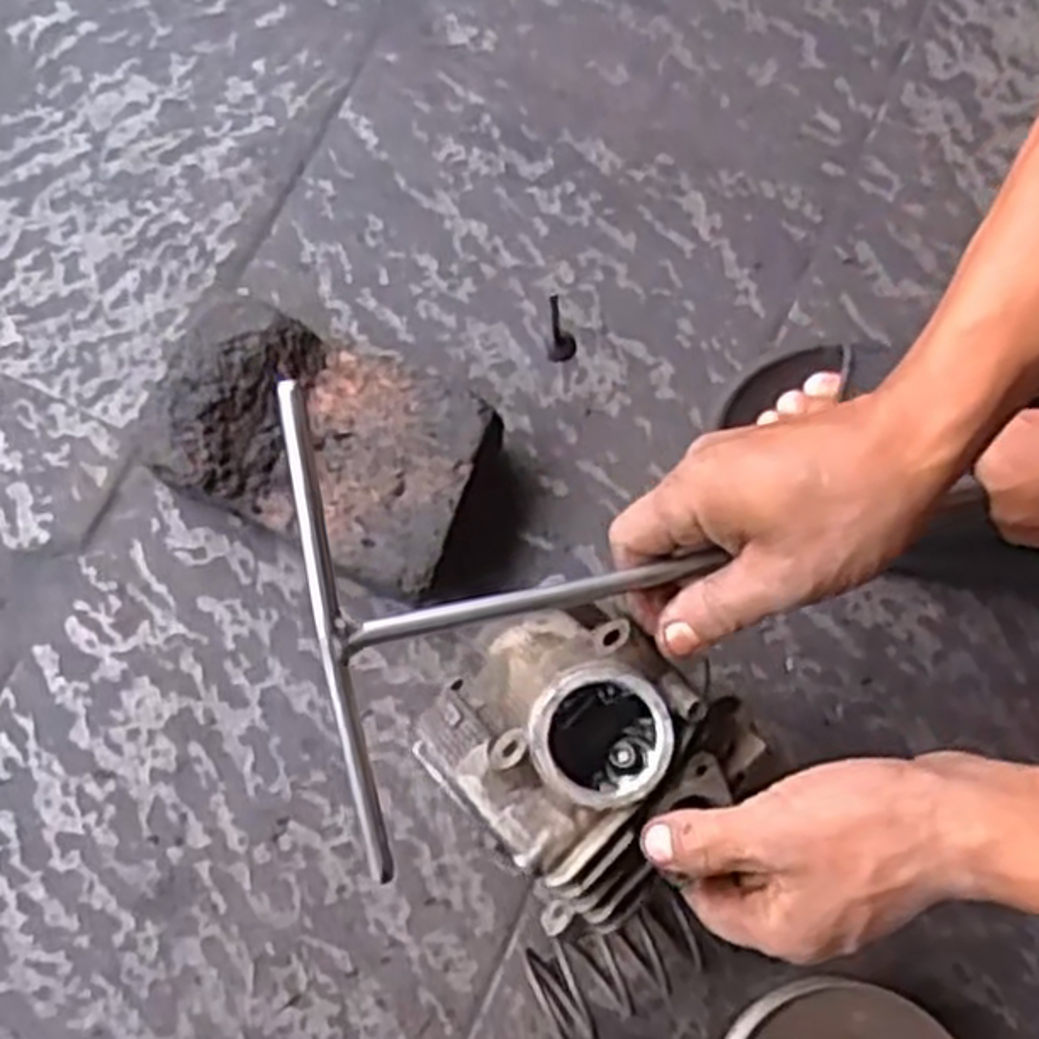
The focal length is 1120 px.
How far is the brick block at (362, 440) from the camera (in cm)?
60.1
